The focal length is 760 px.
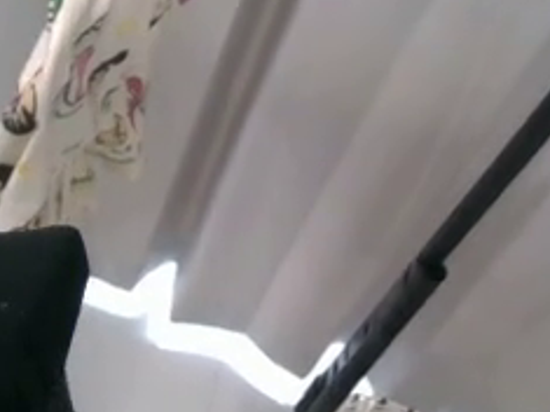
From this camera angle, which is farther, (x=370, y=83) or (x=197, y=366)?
(x=197, y=366)

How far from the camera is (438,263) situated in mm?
636

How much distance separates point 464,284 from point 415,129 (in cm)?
29.6

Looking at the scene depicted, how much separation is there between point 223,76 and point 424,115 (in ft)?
0.892

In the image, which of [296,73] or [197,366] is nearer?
[296,73]

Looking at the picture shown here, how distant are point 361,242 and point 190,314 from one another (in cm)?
36.6

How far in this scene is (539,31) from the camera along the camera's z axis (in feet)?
2.972

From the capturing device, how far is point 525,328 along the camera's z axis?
3.988ft

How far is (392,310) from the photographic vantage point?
67.9 cm

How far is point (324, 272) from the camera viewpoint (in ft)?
3.990

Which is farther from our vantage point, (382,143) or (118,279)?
(118,279)

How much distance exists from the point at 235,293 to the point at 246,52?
448mm

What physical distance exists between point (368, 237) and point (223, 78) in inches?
12.75

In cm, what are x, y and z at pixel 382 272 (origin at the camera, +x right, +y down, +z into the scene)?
(16.8, 10.5, 119.1)

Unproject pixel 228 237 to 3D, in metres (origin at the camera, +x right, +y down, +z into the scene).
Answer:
(-0.076, 0.051, 1.213)

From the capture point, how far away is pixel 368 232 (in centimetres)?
114.7

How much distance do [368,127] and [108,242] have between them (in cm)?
49.8

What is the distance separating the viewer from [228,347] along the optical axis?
4.429ft

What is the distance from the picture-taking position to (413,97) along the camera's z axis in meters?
0.992

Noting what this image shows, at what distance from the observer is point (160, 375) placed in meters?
1.302

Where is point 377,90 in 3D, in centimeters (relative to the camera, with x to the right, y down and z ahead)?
(13.3, -14.9, 99.9)
